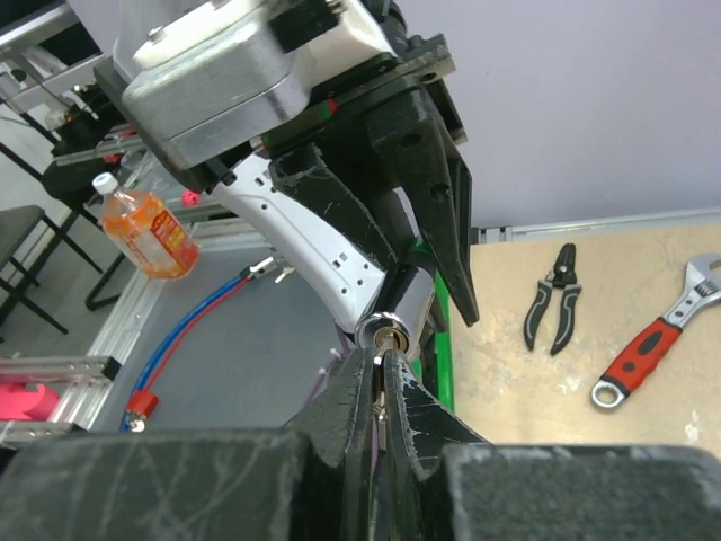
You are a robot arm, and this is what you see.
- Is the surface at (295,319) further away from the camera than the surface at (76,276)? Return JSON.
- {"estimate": false}
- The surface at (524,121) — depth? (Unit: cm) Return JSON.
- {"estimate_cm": 63.9}
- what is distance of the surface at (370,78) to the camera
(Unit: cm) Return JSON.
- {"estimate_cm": 16.8}
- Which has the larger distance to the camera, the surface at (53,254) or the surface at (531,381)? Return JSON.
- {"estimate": "surface at (53,254)"}
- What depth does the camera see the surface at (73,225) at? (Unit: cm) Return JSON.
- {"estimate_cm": 282.6}
